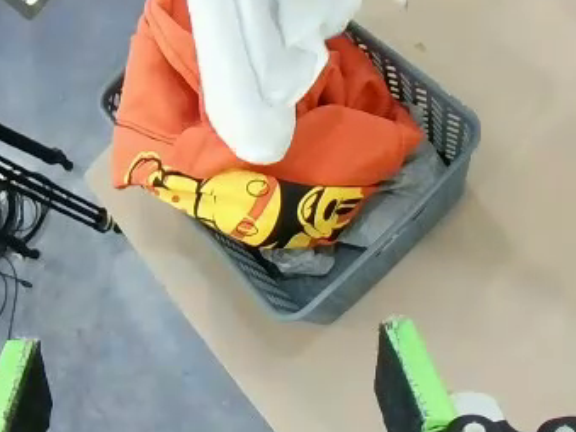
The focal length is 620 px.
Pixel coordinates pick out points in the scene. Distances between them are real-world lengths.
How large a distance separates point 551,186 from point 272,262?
10.97 inches

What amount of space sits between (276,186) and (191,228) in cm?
18.8

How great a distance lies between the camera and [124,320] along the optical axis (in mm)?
1604

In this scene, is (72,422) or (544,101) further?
(72,422)

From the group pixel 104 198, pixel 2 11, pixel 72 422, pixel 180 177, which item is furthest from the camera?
pixel 2 11

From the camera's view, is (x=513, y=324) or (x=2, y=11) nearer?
(x=513, y=324)

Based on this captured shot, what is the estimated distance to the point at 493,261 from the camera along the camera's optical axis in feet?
1.817

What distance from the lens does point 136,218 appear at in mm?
668

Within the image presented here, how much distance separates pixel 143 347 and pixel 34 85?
1003 mm

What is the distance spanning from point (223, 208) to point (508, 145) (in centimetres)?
29.1

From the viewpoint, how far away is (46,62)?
1957 mm

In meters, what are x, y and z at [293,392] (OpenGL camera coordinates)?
(0.008, -0.167, -0.571)

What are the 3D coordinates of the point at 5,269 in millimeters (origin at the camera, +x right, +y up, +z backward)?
(-866, -181, -1764)

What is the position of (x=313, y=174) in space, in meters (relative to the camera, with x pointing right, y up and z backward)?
(0.021, 0.033, -0.492)

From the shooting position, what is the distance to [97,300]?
164.4 centimetres

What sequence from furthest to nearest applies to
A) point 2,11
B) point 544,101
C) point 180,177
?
point 2,11 → point 544,101 → point 180,177

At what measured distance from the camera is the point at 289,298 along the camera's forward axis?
1.877 ft

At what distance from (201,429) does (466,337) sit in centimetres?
108.1

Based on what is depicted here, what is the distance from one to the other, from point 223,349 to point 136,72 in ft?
0.919

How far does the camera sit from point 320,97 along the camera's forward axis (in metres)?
0.509

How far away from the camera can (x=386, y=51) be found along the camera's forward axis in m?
0.502

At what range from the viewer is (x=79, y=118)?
72.63 inches

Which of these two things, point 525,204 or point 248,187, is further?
point 525,204
